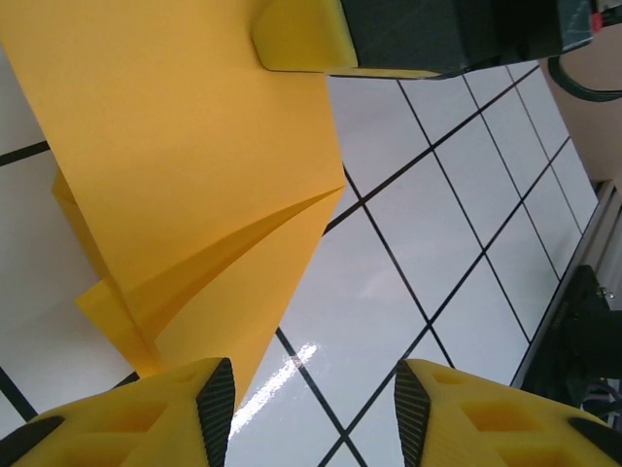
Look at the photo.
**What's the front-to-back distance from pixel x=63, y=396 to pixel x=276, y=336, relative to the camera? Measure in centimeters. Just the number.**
5.7

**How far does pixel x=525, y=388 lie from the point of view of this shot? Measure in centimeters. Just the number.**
32.2

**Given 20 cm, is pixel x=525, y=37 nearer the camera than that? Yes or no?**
Yes.

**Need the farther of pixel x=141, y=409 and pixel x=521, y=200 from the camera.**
pixel x=521, y=200

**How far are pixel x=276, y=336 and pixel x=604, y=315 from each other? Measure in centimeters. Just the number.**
33.2

